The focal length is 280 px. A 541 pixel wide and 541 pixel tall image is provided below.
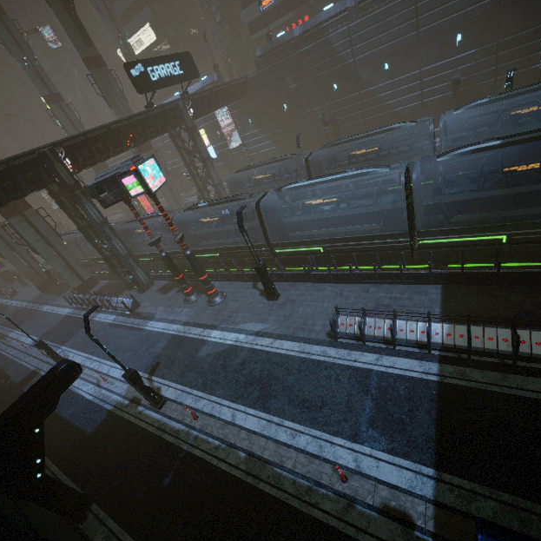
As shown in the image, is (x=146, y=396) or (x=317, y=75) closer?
(x=146, y=396)

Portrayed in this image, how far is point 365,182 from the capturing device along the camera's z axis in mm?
21796

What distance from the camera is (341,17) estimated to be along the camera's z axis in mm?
28453

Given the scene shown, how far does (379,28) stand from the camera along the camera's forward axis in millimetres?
27233

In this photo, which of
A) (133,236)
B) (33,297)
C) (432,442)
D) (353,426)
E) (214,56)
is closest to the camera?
(432,442)

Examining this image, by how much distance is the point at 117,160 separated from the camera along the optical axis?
181ft

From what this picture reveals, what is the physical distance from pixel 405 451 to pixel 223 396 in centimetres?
726

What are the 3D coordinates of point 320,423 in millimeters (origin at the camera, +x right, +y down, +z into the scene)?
(1786, 5422, 9838)

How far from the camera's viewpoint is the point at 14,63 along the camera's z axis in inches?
2779

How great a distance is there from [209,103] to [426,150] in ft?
73.9

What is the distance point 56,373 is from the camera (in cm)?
939

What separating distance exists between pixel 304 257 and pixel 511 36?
2756 centimetres

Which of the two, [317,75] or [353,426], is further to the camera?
[317,75]

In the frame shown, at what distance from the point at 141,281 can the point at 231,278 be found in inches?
351

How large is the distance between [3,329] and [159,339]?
24306 millimetres

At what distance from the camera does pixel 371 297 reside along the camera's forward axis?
45.4 feet

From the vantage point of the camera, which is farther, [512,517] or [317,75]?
[317,75]

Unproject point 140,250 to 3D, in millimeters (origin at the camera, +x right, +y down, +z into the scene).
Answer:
(-12259, -1871, 26072)

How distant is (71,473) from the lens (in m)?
11.9

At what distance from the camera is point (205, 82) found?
1521 inches

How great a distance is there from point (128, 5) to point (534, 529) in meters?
71.6

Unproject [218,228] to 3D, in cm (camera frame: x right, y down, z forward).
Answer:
(-367, -293, 1957)

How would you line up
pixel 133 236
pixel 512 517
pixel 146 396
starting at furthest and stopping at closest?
pixel 133 236, pixel 146 396, pixel 512 517
